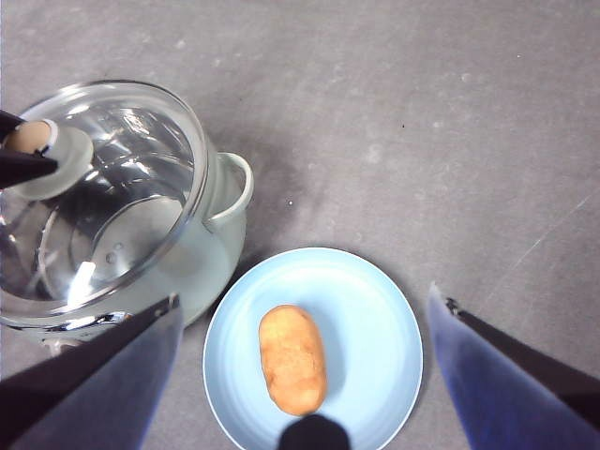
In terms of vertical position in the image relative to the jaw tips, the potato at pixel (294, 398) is further down.
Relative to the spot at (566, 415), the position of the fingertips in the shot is higher.
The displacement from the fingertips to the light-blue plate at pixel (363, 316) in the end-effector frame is 6 cm right, 16 cm down and 24 cm forward.
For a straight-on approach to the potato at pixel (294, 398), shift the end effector 1 cm left and 19 cm down.
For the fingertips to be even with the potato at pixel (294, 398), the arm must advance 16 cm.
